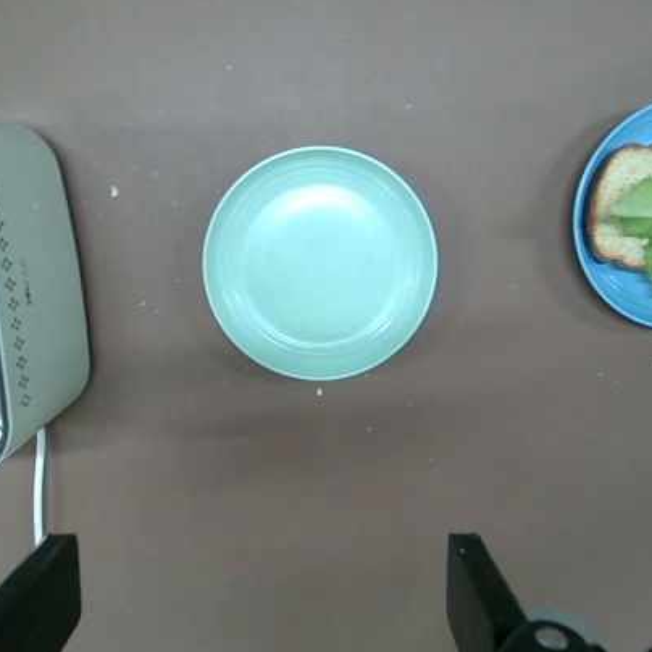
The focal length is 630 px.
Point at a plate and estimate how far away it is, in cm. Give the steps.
Position in the image: (320, 247)
Edges: (320, 147), (320, 380)
Apparent span = 380 - 147 = 233 px
Real span ≈ 19.9 cm
Distance = focal length × real span / apparent span = 630 × 19.9 / 233 = 53.8 cm
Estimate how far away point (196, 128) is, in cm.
53.4
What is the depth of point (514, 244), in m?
0.554
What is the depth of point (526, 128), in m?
0.538
